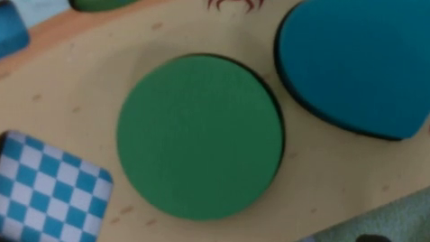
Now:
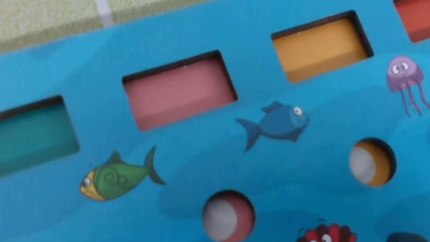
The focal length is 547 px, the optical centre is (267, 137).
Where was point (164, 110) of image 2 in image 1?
out of view
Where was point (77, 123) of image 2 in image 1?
out of view
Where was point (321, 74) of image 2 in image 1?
out of view
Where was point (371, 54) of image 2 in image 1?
out of view
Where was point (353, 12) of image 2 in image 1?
out of view
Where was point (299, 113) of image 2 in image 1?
out of view
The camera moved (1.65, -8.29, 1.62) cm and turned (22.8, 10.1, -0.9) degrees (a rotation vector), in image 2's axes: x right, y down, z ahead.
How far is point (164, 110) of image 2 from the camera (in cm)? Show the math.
Match in image 1: out of view, so can't triangulate
Estimated depth ≈ 13.5 cm
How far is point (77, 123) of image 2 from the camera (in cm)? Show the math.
Match in image 1: out of view, so can't triangulate
Estimated depth ≈ 12.7 cm
